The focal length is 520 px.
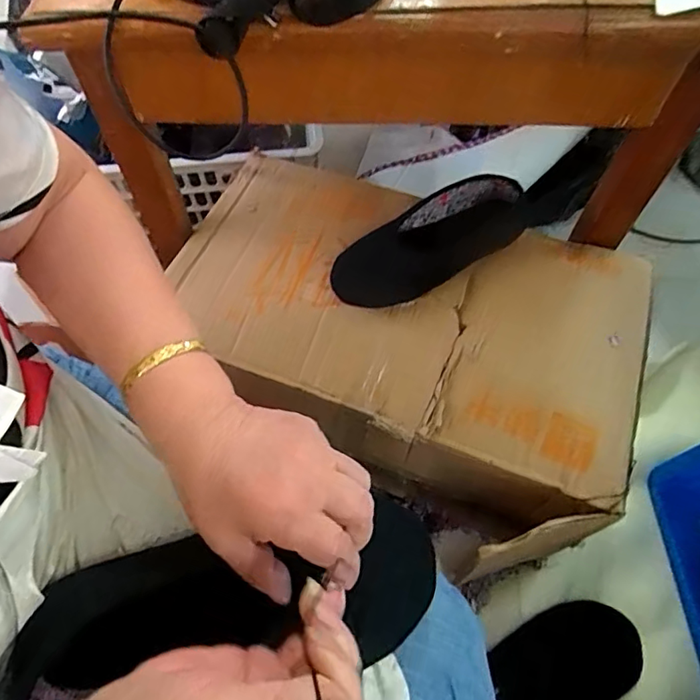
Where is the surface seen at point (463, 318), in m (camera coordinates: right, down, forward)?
(0.121, -0.037, 0.579)

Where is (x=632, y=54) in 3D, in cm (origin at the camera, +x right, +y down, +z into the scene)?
(23.1, -24.6, 43.0)

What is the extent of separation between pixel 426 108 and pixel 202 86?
218 mm

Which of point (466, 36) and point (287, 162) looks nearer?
point (466, 36)

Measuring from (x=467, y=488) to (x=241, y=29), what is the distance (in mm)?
519

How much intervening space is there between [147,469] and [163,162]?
0.377 m

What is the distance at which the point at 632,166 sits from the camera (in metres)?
0.559

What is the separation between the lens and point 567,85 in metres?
0.455

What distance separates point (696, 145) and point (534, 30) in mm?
828

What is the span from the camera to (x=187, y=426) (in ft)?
0.971

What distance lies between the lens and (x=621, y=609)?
733 mm

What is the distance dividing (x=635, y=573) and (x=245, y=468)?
27.23 inches

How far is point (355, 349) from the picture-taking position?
0.587 meters

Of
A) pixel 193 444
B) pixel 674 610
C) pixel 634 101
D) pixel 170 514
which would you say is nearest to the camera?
pixel 193 444

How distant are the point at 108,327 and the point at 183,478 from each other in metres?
0.103

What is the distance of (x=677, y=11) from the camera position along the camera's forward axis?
415 millimetres

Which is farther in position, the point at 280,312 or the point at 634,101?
the point at 280,312

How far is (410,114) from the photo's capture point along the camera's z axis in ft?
1.558

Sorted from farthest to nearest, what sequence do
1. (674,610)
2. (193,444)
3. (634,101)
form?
1. (674,610)
2. (634,101)
3. (193,444)

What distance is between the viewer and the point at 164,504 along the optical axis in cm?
36.9

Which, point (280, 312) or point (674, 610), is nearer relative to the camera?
point (280, 312)

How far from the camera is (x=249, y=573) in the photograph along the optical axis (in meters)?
0.311

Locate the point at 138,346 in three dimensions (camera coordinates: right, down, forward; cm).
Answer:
(-13.2, -0.3, 31.7)
